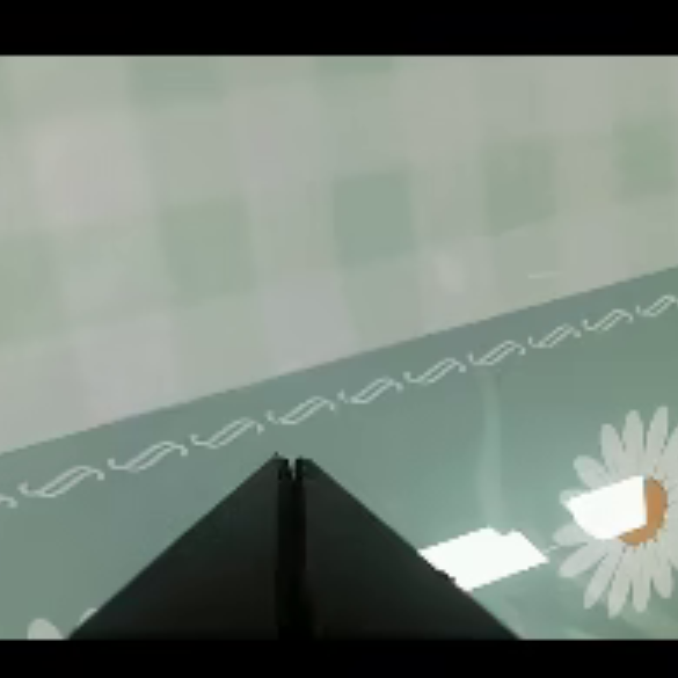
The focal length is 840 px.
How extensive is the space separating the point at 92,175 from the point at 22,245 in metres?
0.036

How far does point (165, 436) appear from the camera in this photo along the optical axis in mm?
337

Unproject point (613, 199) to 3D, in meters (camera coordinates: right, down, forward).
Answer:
(0.136, -0.069, 0.420)

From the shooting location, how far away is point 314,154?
34.7 centimetres

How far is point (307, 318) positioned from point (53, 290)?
10.5cm

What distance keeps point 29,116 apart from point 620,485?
343mm

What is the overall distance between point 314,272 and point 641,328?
190 mm

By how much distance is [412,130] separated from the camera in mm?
365

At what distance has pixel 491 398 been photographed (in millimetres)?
406

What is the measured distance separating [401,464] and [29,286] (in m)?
0.183

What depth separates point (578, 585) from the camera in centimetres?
45.0

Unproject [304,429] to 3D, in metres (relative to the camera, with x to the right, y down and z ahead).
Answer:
(-0.015, 0.040, 0.365)

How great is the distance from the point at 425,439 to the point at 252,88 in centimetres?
17.6

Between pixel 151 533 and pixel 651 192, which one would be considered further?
pixel 651 192

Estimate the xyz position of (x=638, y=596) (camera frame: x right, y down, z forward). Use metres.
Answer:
(0.168, 0.145, 0.471)

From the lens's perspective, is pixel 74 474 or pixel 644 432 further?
pixel 644 432

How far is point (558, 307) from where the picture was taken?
416 millimetres

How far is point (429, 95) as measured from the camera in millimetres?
366

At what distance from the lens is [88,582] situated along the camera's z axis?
33.1 centimetres

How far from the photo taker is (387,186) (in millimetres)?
364
